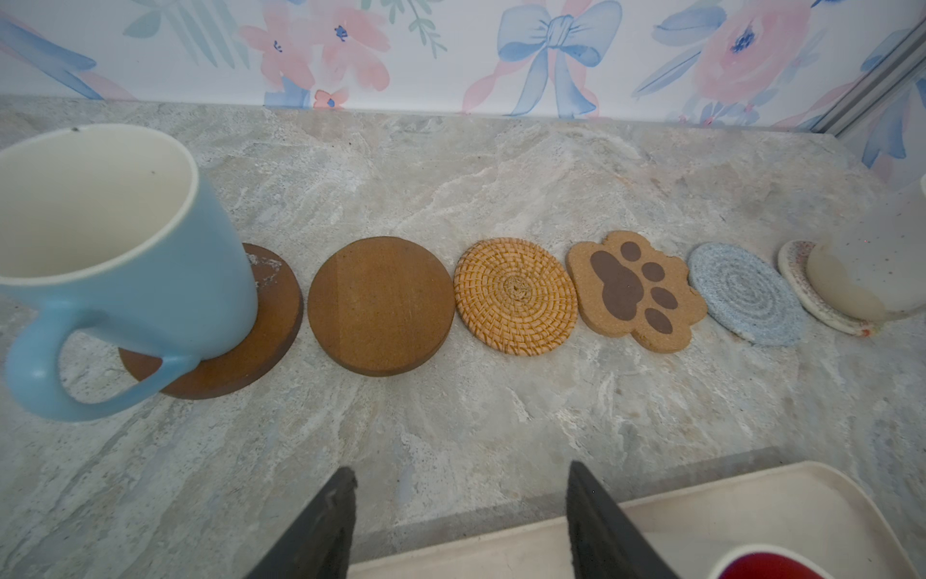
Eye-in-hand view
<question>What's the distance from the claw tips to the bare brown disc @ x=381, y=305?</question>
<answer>0.164 m</answer>
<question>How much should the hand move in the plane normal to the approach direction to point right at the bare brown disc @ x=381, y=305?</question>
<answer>left: 0.052 m, down: 0.026 m</answer>
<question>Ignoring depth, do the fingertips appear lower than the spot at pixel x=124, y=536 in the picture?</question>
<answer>no</answer>
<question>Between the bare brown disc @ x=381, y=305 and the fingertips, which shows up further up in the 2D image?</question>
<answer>the bare brown disc @ x=381, y=305</answer>
